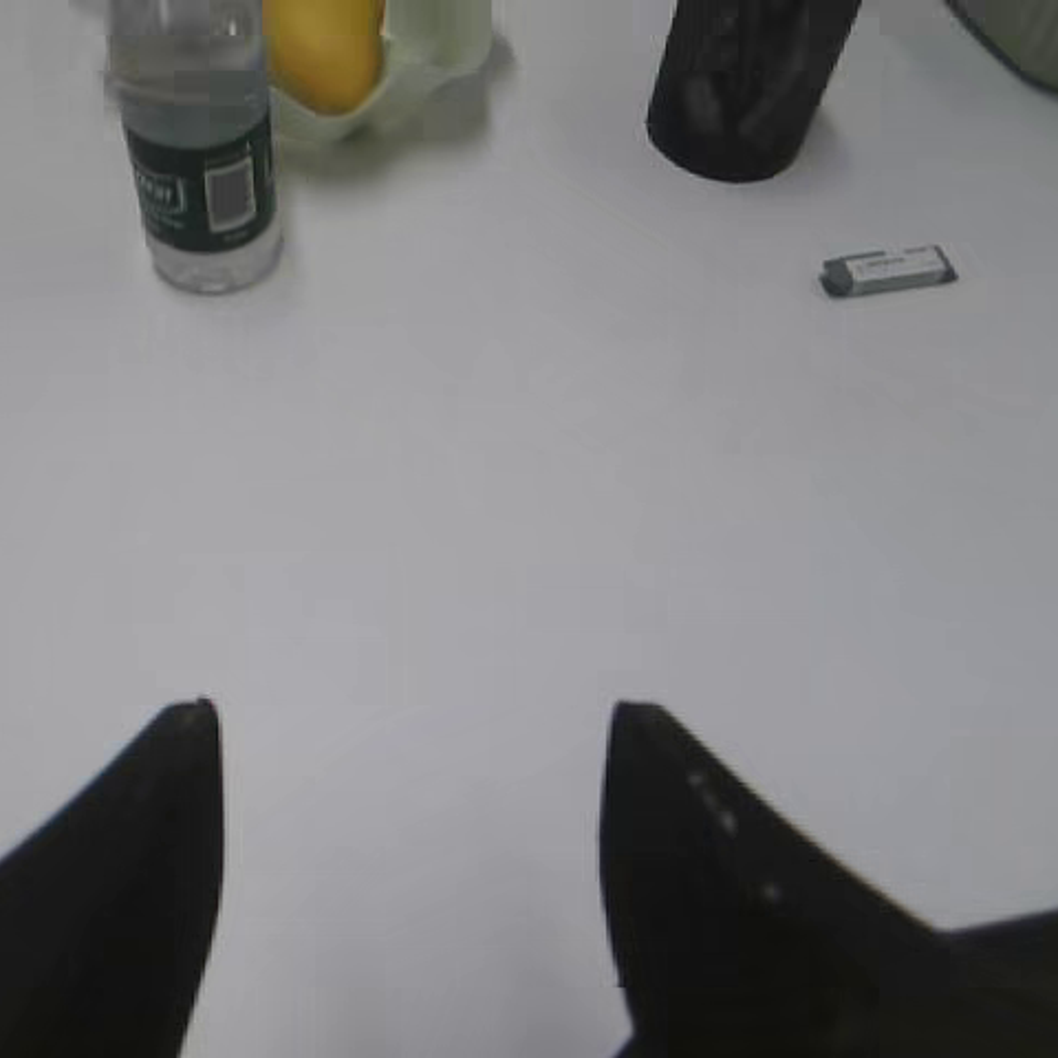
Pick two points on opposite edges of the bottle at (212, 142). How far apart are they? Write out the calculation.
Real size ~ 5.1 cm
Edge pixels: (132, 149), (270, 137)
Size in the image = sqrt((270 - 132)**2 + (149 - 137)**2) = 139 px
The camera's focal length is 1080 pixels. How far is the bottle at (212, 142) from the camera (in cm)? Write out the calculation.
Distance from the camera = focal length * real size / size in the image = 1080 * 5.1 / 139 = 39.6 cm
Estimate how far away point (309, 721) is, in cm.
34.4
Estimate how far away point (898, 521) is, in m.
0.405
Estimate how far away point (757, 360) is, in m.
0.447
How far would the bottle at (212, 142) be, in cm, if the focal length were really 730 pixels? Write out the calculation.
Distance from the camera = focal length * real size / size in the image = 730 * 5.1 / 139 = 26.8 cm
